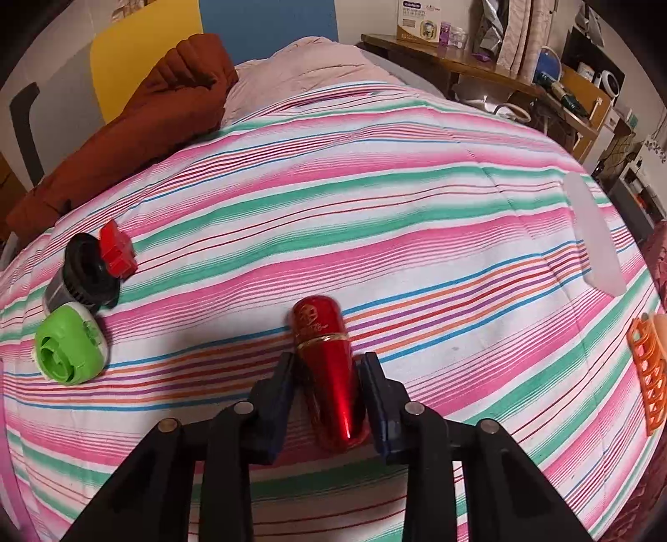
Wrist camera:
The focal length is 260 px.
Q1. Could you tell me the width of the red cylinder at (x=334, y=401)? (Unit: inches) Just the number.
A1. 0.9

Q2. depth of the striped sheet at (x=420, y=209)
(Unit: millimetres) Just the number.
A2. 170

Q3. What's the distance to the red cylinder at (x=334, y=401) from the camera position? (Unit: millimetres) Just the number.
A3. 94

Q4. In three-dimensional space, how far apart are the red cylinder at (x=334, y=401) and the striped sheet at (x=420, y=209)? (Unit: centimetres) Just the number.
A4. 14.2

